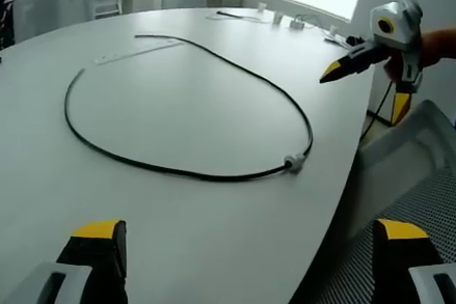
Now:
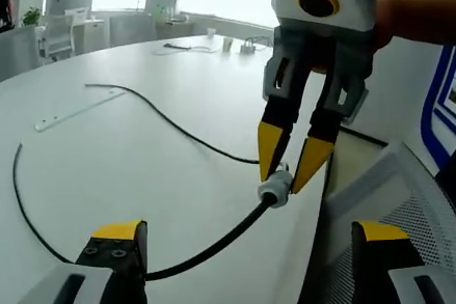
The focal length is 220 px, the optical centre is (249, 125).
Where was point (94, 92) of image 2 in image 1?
[150, 40]
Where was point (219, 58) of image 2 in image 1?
[270, 29]
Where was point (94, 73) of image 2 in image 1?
[147, 27]
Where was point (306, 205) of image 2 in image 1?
[344, 152]
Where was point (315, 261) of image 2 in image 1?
[347, 202]
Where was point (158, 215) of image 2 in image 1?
[211, 134]
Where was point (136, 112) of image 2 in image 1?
[193, 59]
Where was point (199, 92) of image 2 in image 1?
[252, 52]
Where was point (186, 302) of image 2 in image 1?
[227, 209]
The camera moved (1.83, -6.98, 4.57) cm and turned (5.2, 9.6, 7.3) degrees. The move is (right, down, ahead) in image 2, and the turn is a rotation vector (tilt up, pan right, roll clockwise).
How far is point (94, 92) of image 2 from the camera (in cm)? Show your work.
Match in image 1: (150, 40)
Lens distortion: too large to triangulate
Estimated depth ≈ 53.6 cm
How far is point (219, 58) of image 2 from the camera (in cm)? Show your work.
Match in image 1: (270, 29)
Lens distortion: too large to triangulate
Estimated depth ≈ 115.3 cm
